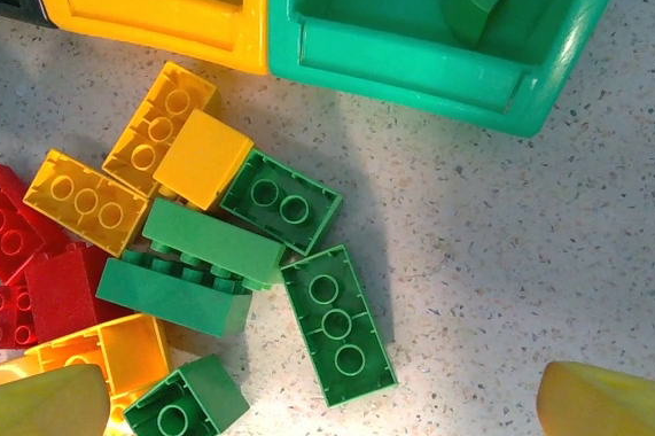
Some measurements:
With columns numbered from the left edge, is the column shift that would bring the yellow brick near (207,153) to the centre negative or positive?

positive

If the photo is cropped starting at the upper edge, would the yellow brick near (207,153) be removed before the small green brick near (192,405)?

yes

Which direction of camera yaw, right or left, would bring the yellow brick near (207,153) closer to the middle of the image?

left

A stop to keep the small green brick near (192,405) from being shoved away by the gripper should go on which side of the small green brick near (192,405), right or left, in the camera's view?

left

